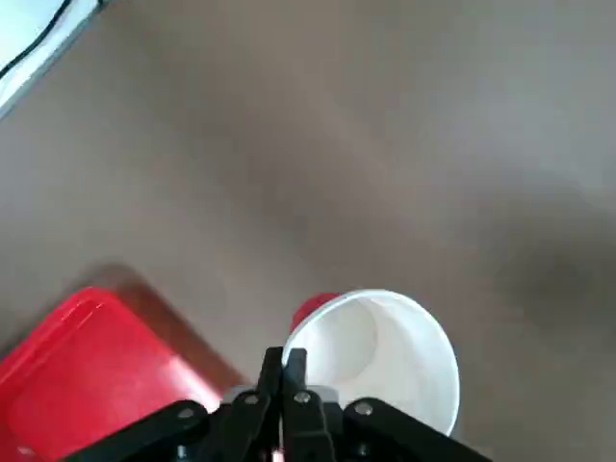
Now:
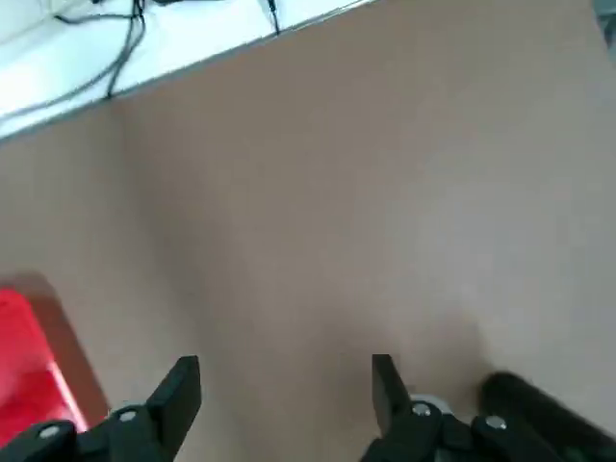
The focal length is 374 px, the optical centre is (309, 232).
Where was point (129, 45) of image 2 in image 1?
out of view
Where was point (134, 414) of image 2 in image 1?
on the gripper
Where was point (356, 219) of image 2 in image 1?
[500, 36]
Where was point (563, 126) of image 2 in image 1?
out of view
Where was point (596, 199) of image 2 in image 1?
out of view
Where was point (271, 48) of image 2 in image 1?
out of view
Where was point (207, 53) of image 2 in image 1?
out of view
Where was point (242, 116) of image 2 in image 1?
out of view
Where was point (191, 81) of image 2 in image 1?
out of view
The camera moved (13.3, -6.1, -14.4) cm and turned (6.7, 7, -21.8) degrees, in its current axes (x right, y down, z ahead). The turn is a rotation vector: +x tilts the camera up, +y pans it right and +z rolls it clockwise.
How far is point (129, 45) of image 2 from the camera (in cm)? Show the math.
In image 1: out of view, so can't triangulate
Estimated depth ~ 55.3 cm
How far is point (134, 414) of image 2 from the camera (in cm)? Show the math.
In image 1: it moves with the camera, so can't triangulate
Estimated depth ~ 10.2 cm
